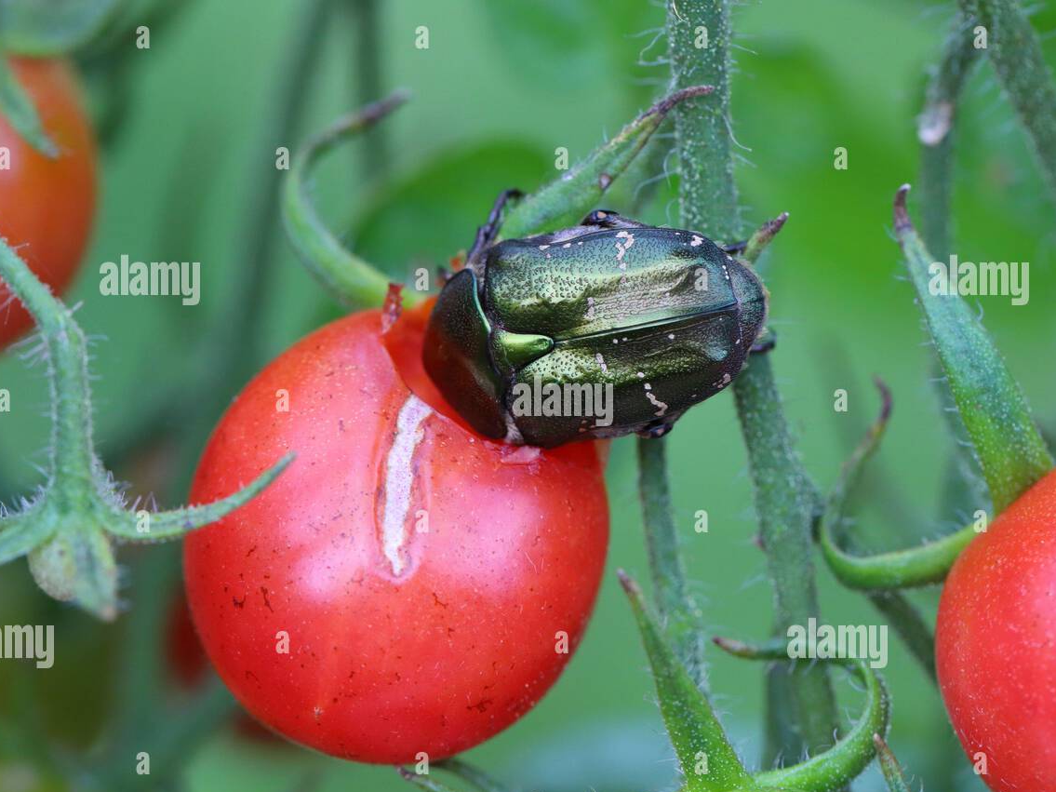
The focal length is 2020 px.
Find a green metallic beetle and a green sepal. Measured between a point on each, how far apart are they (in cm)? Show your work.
Green metallic beetle: at (591, 328), depth ≈ 13.1 cm
Green sepal: at (977, 379), depth ≈ 13.0 cm
Difference across the image ≈ 2.5 cm
Depth difference = 13.1 - 13.0 = 0.1 cm
Straight-line distance = √(difference across the image² + depth difference²) = √(2.5² + 0.1²) = 2.5 cm
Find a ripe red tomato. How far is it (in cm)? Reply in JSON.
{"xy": [388, 556], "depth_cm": 12.4}
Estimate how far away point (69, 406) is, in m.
0.118
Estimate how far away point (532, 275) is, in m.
0.132
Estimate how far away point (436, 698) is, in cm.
12.6
